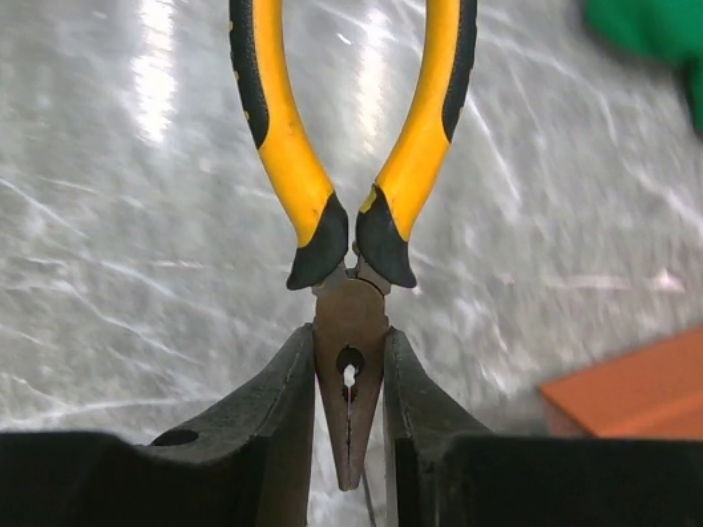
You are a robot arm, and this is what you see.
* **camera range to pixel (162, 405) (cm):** 30
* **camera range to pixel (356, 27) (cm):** 28
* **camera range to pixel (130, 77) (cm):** 27
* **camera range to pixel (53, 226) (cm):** 28
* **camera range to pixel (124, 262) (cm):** 28
